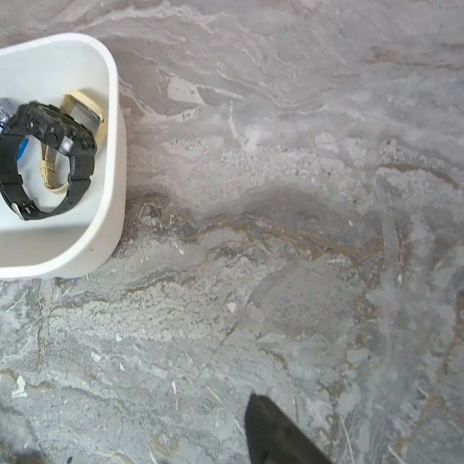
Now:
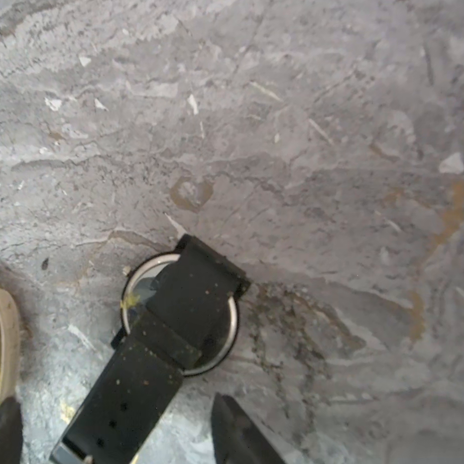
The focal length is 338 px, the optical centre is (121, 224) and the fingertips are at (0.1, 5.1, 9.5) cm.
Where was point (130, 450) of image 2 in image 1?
out of view
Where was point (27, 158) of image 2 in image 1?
[73, 385]
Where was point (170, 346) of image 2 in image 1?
out of view
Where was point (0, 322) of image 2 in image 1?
out of view
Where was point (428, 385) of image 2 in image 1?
out of view
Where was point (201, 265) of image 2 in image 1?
out of view
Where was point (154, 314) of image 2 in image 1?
out of view
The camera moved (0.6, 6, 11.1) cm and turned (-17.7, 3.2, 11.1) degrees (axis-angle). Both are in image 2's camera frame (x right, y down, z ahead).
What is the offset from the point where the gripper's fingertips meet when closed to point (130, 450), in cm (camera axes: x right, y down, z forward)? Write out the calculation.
In image 1: out of view, so can't triangulate
Depth ≈ 10.5 cm
Right of the camera ≈ 0.3 cm
Down from the camera ≈ 6.6 cm
Offset = (right, down, depth) − fingertips = (0.3, 6.6, 10.5) − (0.1, 5.1, 9.5) = (0.2, 1.5, 1.0) cm
Would the fingertips close on that exact spot? maybe
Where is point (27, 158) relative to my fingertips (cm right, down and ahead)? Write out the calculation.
In image 1: (73, 385)
Lens distortion: small, but non-square pixels can throw off triangulation
Depth ≈ 14.1 cm
Right of the camera ≈ -3.9 cm
Down from the camera ≈ -2.6 cm
Offset = (right, down, depth) − fingertips = (-3.9, -2.6, 14.1) − (0.1, 5.1, 9.5) = (-4.0, -7.7, 4.6) cm
Would the fingertips close on that exact spot? no
